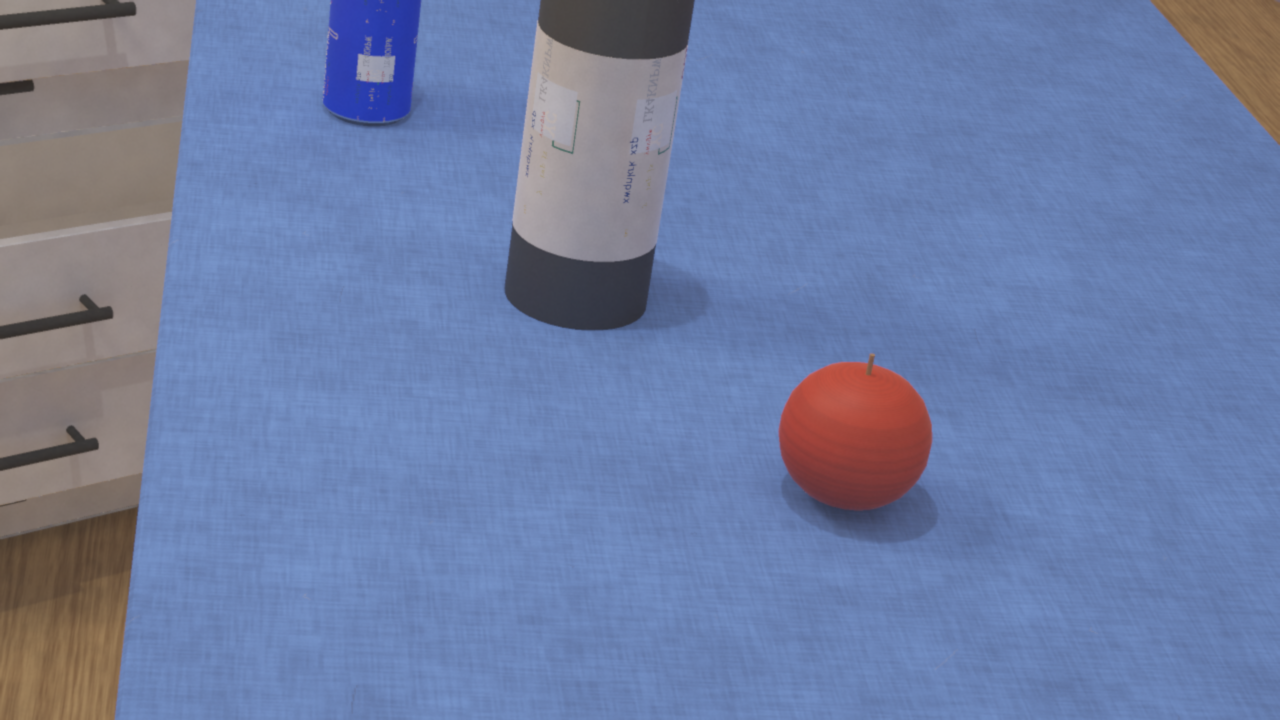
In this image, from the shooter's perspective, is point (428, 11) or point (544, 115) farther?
point (428, 11)

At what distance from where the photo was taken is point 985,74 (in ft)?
5.330

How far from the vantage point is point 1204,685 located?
996mm

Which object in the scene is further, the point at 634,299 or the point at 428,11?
the point at 428,11

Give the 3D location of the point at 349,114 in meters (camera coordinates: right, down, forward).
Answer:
(-0.173, -0.146, 1.388)

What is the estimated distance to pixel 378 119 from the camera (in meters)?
1.390

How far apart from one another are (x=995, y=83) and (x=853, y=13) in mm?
140

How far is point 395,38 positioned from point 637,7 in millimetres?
287

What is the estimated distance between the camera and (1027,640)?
39.66 inches

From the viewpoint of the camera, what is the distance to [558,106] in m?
1.152

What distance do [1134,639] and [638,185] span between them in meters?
0.338

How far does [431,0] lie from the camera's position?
5.249 ft

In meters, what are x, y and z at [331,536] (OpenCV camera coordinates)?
(-0.133, 0.076, 1.003)

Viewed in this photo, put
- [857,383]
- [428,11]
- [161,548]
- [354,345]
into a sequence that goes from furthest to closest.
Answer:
[428,11], [354,345], [857,383], [161,548]

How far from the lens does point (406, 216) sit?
1.293m

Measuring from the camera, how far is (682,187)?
54.36 inches

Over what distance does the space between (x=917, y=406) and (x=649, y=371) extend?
167mm

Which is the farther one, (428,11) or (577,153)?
(428,11)

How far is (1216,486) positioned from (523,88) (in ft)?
1.777

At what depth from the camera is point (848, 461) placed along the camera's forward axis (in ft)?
3.429

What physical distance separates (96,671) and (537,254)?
3.324 feet

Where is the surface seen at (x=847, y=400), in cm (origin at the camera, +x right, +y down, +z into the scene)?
(9.3, 1.8, 104.9)

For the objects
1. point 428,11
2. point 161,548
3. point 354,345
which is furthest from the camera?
point 428,11
